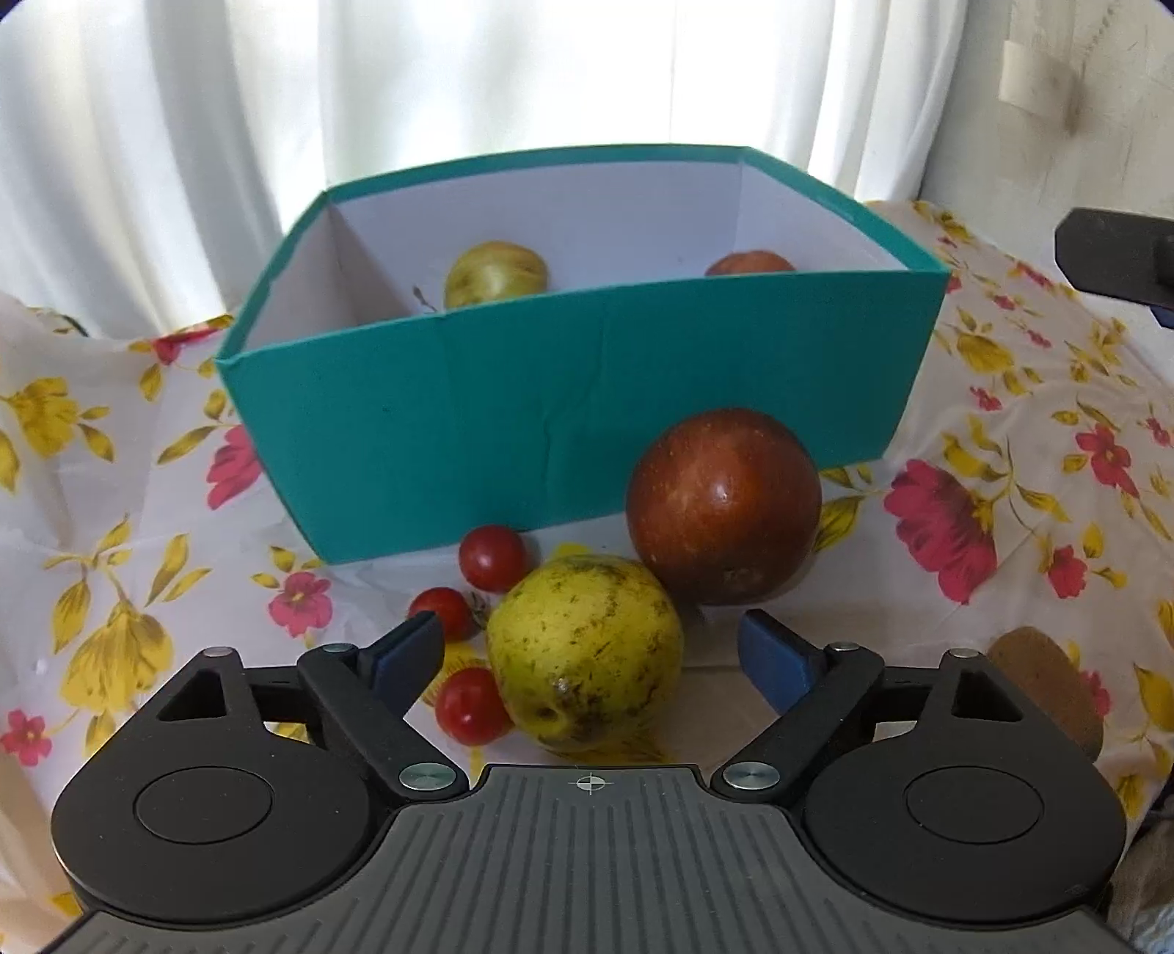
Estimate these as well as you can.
Please state which is smaller in reality, the speckled yellow fruit at (585, 641) or the teal box at (401, 425).
The speckled yellow fruit
Give the horizontal direction the floral cloth at (1017, 501) has to move in to be centred in the image.
Left
For moving the red fruit at (470, 713) to the floral cloth at (1017, 501), state the direction in the image: up or down.
Up
To get to the floral cloth at (1017, 501), must the speckled yellow fruit at (585, 641) move right or left in the picture?
Right
